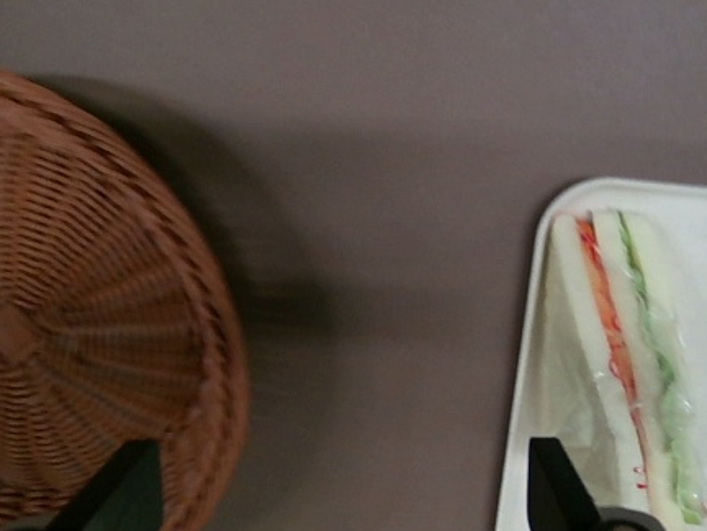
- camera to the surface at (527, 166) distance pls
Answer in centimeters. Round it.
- About 31 cm from the camera.
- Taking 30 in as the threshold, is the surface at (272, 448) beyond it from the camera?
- no
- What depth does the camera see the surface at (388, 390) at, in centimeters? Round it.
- Maybe 37 cm.
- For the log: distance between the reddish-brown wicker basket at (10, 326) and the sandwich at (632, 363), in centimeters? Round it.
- My estimate is 33 cm.
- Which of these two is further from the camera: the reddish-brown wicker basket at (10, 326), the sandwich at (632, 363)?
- The reddish-brown wicker basket sits farther back.
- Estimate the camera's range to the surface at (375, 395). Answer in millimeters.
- Around 368 mm.
